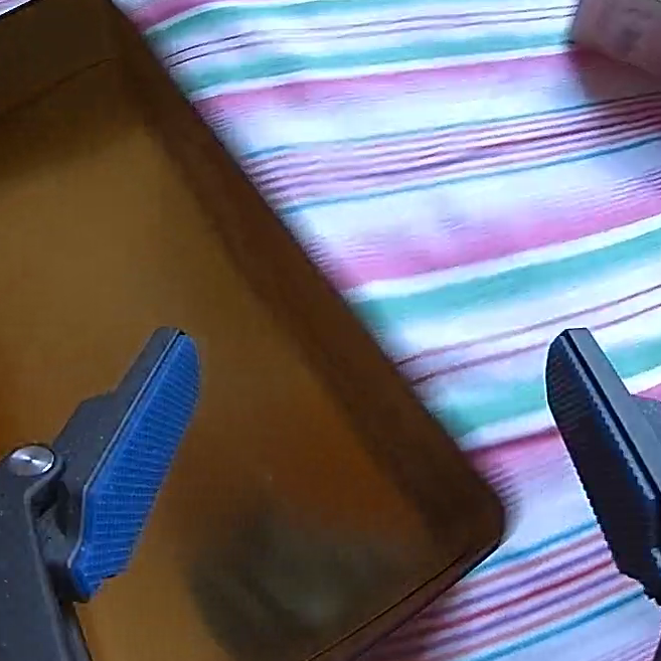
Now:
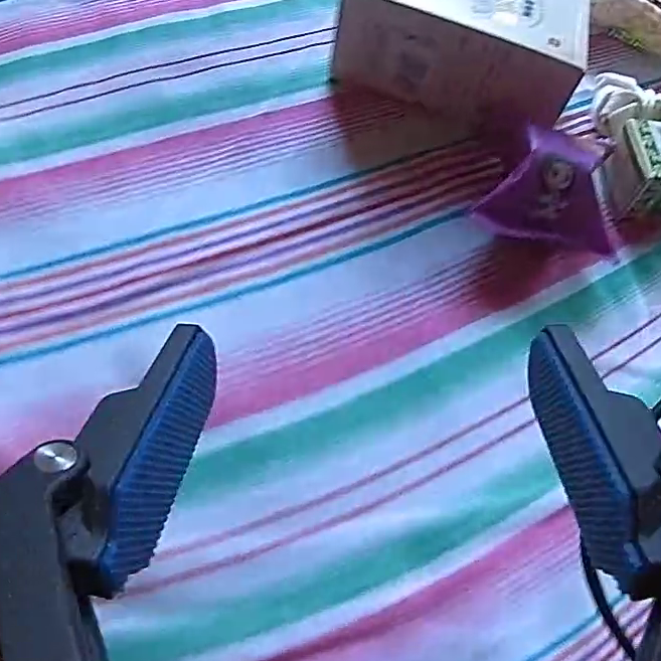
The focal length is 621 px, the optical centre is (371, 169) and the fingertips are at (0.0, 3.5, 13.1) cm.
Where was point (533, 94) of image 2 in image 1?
out of view
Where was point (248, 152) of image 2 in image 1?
[515, 80]
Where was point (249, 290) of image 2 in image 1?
[525, 168]
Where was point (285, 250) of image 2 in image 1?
[550, 145]
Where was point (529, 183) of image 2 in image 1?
out of view
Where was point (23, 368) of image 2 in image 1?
[360, 205]
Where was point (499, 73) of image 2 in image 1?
out of view
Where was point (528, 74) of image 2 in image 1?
out of view
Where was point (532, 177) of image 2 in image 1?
out of view
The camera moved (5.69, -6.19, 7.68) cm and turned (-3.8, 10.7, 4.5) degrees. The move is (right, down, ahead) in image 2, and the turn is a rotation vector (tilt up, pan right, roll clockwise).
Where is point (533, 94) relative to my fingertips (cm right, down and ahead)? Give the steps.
Match in image 1: out of view, so can't triangulate
Depth ≈ 23.6 cm
Right of the camera ≈ 6.3 cm
Down from the camera ≈ -3.0 cm
Offset = (right, down, depth) - fingertips = (6.3, -3.0, 23.6) - (0.0, 3.5, 13.1) = (6.3, -6.5, 10.5) cm
Between the fingers? no
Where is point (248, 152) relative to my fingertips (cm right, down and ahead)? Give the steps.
Match in image 1: (515, 80)
Lens distortion: small
With the camera's turn undone = (515, 80) rotated by (3.8, -10.7, -4.5) degrees = (389, 34)
Shift in x = 389 - 248 = 141 px
Pixels from centre = 389 - 371 = 18 px
Depth = (focal length × move right - pixels from centre × move ahead) / shift = (621 × 5.69 - 18 × 7.68) / 141 = (3533.49 - 138.24) / 141 = 3395.25 / 141 = 24.1 cm
Right of the camera = (x - centre x) × depth / focal length = (248 - 371) × 24.1 / 621 = -4.8 cm
Down from the camera = (y - centre y) × depth / focal length = (152 - 169) × 24.1 / 621 = -0.7 cm
Offset = (right, down, depth) - fingertips = (-4.8, -0.7, 24.1) - (0.0, 3.5, 13.1) = (-4.8, -4.2, 11.0) cm
Between the fingers? no
